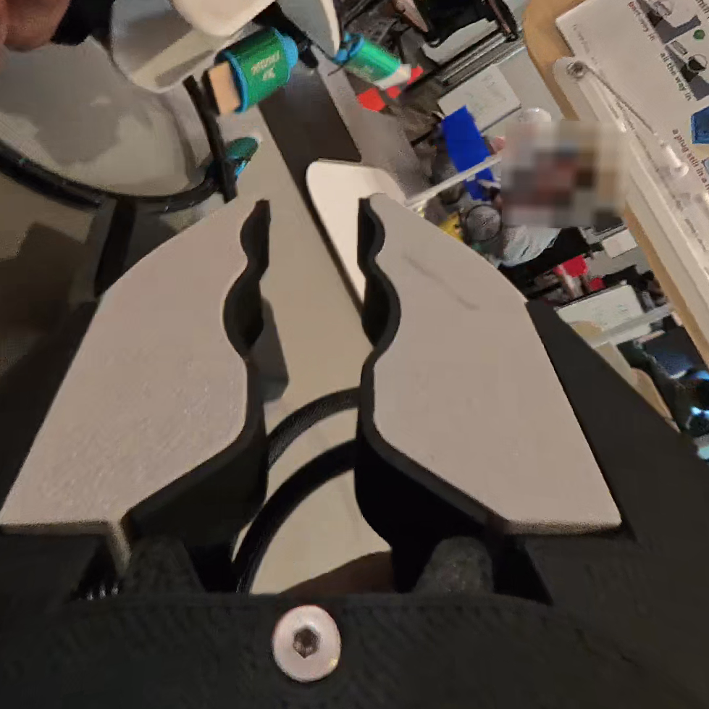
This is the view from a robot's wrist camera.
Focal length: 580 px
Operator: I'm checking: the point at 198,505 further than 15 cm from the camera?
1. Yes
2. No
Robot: 2. No
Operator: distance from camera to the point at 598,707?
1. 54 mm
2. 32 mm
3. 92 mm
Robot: 1. 54 mm
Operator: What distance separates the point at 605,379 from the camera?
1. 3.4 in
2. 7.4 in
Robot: 1. 3.4 in
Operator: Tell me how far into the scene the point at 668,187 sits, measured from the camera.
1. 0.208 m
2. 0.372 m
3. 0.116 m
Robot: 2. 0.372 m
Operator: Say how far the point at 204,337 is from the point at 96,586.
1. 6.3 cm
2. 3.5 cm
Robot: 2. 3.5 cm
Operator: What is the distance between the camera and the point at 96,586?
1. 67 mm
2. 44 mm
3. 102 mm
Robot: 1. 67 mm
